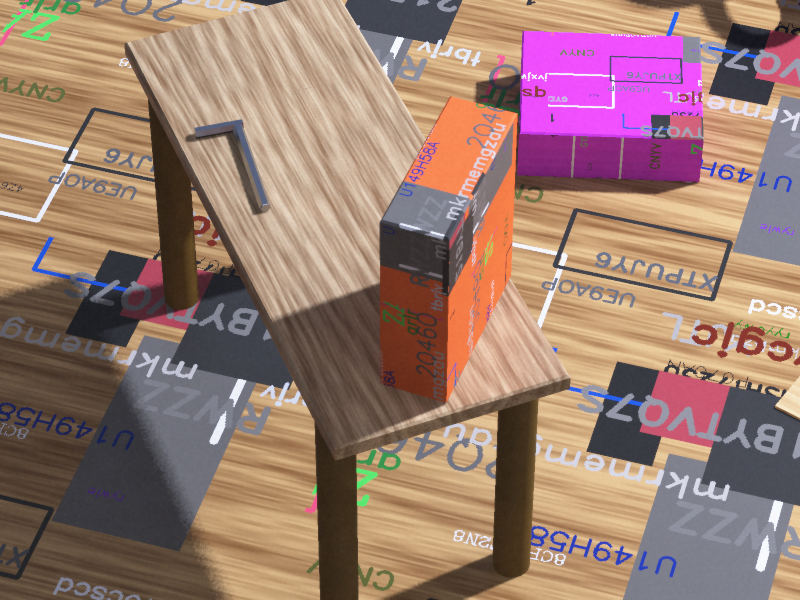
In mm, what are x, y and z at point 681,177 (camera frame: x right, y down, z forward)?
(126, -55, 1295)

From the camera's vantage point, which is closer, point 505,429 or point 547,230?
point 505,429

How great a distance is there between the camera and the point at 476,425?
1196 millimetres

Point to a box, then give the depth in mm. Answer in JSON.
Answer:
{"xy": [447, 248], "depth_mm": 974}

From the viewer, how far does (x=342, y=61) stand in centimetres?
115.8

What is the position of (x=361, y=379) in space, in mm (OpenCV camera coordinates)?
(-14, 29, 1038)

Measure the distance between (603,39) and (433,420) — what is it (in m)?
0.348

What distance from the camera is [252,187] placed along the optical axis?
1.105 meters

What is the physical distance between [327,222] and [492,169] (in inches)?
4.37

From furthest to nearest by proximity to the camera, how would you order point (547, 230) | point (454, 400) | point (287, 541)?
point (547, 230)
point (287, 541)
point (454, 400)

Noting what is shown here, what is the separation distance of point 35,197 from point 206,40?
6.32 inches

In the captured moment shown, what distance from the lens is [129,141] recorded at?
1.316 metres

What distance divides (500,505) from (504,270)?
0.103m

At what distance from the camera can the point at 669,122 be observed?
1.285m

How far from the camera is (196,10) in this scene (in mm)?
1380

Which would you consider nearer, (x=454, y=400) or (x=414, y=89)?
(x=454, y=400)

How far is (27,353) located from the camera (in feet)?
4.017

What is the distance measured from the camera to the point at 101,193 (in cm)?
129.2
